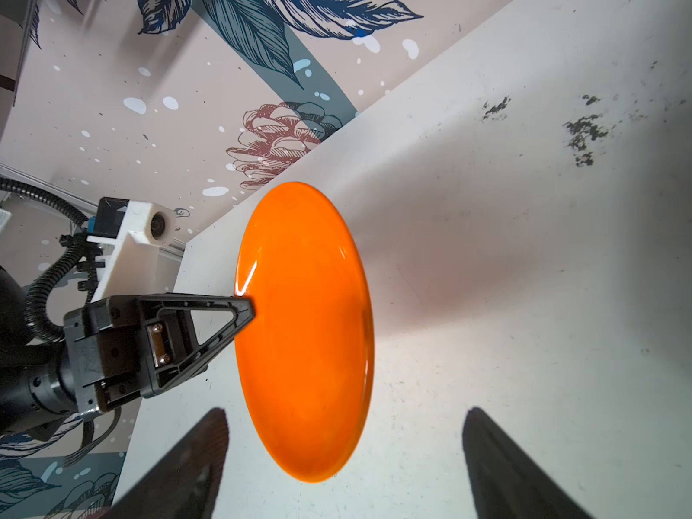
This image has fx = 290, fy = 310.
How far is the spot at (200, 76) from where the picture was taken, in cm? 44.6 cm.
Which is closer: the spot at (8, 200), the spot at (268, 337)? The spot at (268, 337).
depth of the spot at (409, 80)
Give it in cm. 41.5 cm.
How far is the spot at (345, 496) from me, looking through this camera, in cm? 26.5 cm.
